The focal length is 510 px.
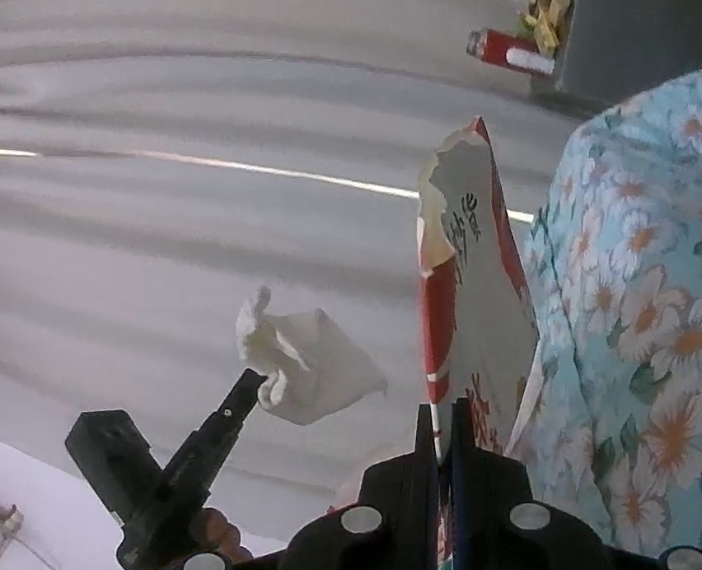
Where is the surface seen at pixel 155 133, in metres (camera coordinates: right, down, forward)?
(-0.551, -0.412, 1.285)

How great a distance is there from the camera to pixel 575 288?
395mm

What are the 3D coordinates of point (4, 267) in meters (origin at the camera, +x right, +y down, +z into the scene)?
(-1.247, -0.069, 1.497)

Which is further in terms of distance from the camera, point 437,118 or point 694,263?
point 437,118

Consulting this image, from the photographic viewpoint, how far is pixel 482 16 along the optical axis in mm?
1143

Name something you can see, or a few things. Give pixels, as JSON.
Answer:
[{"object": "red-and-white snack bag", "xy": [470, 280]}]

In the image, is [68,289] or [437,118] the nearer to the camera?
[437,118]

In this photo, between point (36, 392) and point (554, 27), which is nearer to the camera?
point (554, 27)

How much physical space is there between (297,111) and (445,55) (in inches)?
15.71

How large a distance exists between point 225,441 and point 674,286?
0.31 m

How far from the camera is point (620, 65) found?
82.6 centimetres

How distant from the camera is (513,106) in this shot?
3.637ft

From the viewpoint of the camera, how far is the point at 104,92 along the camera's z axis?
125.8cm

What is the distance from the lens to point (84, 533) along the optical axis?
5.071ft

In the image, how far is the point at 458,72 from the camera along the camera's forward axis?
1193mm

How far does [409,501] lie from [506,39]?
3.722 feet

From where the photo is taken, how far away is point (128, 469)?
1.061 ft

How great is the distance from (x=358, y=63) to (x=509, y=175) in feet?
1.58
